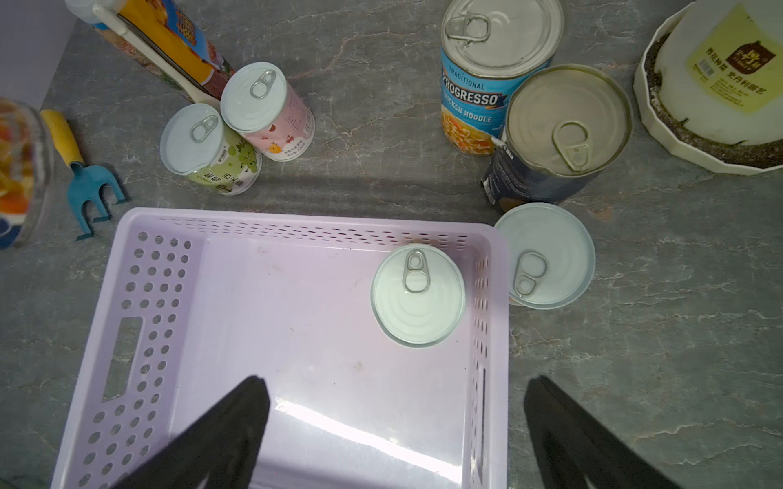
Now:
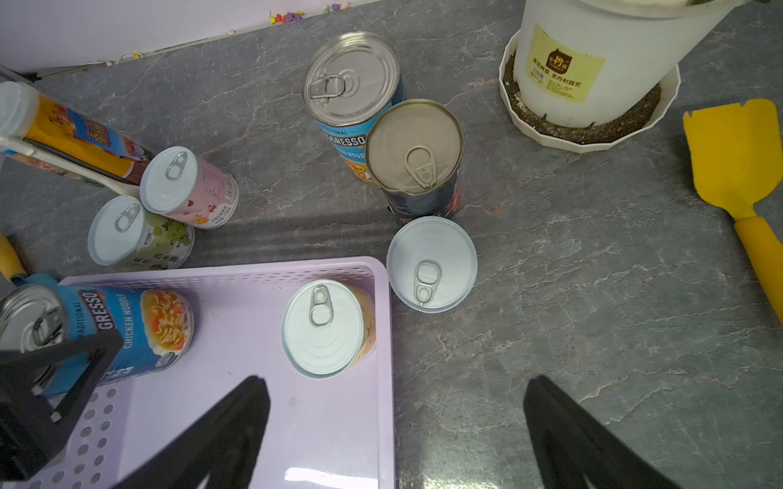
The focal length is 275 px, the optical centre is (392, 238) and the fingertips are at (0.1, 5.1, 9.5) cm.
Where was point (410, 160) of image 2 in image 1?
[561, 135]
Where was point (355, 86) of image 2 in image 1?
[502, 34]
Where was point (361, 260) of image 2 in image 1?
[480, 233]
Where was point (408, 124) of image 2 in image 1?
[565, 92]
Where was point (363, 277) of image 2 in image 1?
[462, 252]
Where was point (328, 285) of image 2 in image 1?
[426, 252]
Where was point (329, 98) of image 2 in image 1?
[470, 41]
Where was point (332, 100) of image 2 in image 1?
[472, 45]
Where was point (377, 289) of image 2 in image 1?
[495, 269]
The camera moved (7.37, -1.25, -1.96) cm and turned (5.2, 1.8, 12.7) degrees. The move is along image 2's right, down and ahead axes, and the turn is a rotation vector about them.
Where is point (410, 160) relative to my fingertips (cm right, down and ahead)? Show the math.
Match in image 1: (561, 135)
Lens distortion: small
Without the rotation = (561, 135) rotated by (-5.2, -1.8, -12.7) degrees = (521, 132)
Shift in x = 521 - 410 = 111 px
Pixels from centre = 521 - 392 = 129 px
Depth = (focal length * move right - pixels from centre * move ahead) / shift = (275 * 7.37 - 129 * (-1.96)) / 111 = (2026.75 - (-252.84)) / 111 = 2279.59 / 111 = 20.5 cm
Right of the camera: about 1.3 cm
Down from the camera: about -5.4 cm
Offset = (right, down, depth) - fingertips = (1.3, -5.4, 20.5) - (0.1, 5.1, 9.5) = (1.2, -10.5, 11.0) cm
If I closed now, would that point be between the fingertips? no
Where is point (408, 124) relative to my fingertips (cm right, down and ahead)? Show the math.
Match in image 1: (565, 92)
Lens distortion: small
Without the rotation = (565, 92) rotated by (-5.2, -1.8, -12.7) degrees = (514, 94)
Shift in x = 514 - 408 = 106 px
Pixels from centre = 514 - 392 = 122 px
Depth = (focal length * move right - pixels from centre * move ahead) / shift = (275 * 7.37 - 122 * (-1.96)) / 106 = (2026.75 - (-239.12)) / 106 = 2265.87 / 106 = 21.4 cm
Right of the camera: about 1.3 cm
Down from the camera: about -8.3 cm
Offset = (right, down, depth) - fingertips = (1.3, -8.3, 21.4) - (0.1, 5.1, 9.5) = (1.2, -13.4, 11.9) cm
If I closed now, would that point be between the fingertips? no
